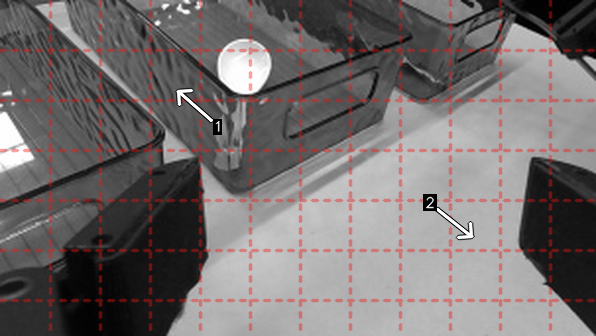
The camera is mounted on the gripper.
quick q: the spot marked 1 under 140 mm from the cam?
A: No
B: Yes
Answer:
A
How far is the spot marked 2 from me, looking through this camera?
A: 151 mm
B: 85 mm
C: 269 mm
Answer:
C
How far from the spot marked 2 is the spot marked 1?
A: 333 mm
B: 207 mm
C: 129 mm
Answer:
B
